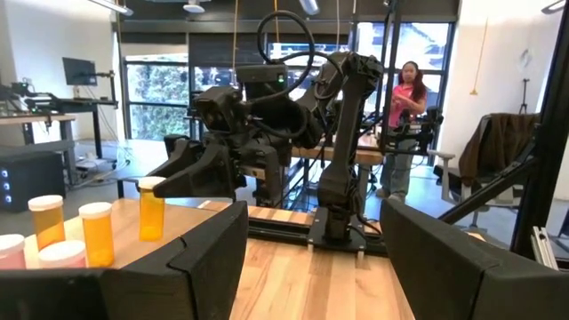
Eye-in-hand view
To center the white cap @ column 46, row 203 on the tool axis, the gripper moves 252 mm to the left and 80 mm down.
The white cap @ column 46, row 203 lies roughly 308 mm from the fingertips.
